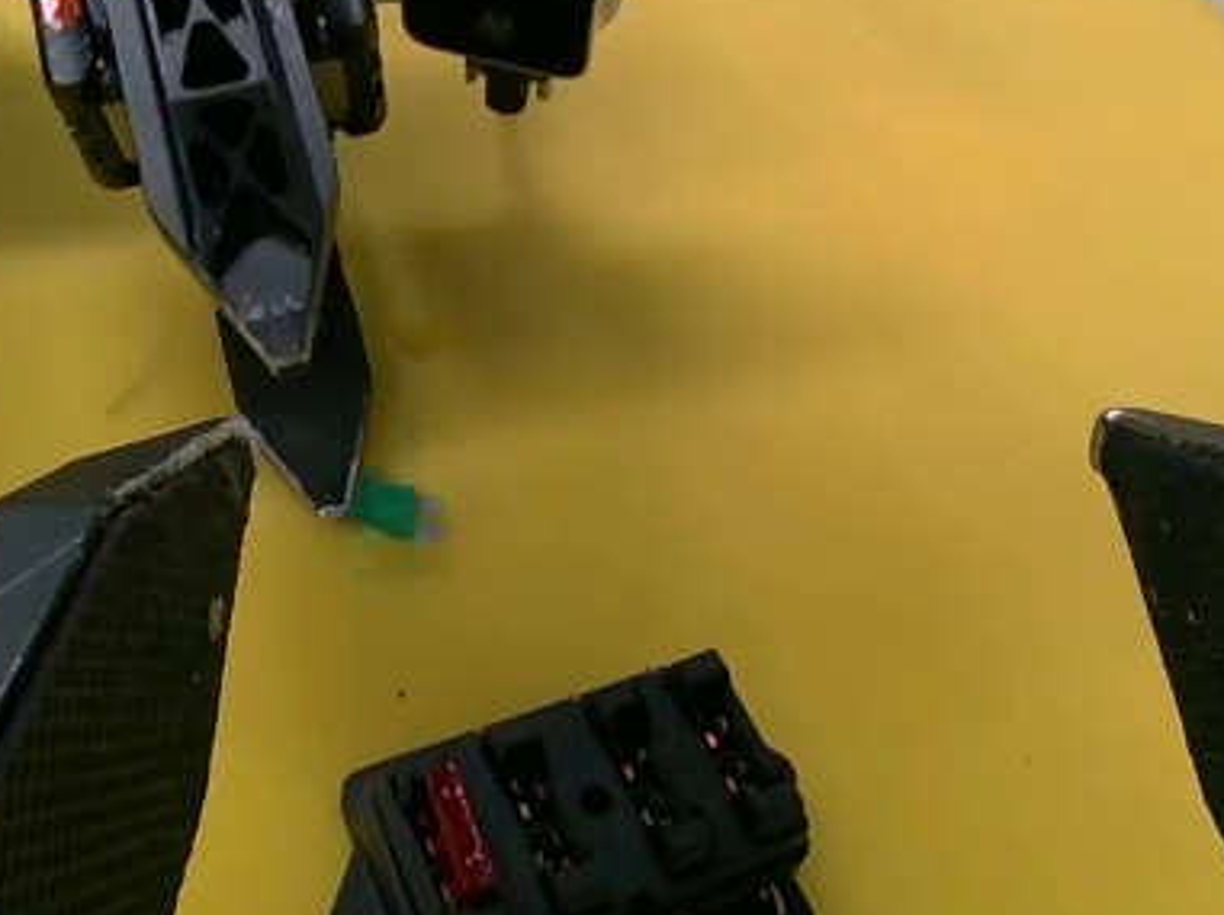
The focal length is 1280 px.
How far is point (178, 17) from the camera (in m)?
0.207
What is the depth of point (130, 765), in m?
0.075
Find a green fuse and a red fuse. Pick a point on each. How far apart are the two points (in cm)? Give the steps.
Green fuse: pixel (393, 508), depth ≈ 25.3 cm
Red fuse: pixel (457, 845), depth ≈ 17.9 cm
Gap across the image ≈ 4.3 cm
Depth gap = 25.3 − 17.9 = 7.4 cm
Distance = √(gap across the image² + depth gap²) = √(4.3² + 7.4²) = 8.6 cm
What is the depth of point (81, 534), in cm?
7.4
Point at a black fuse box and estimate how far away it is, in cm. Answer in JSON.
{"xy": [573, 868], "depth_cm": 18.5}
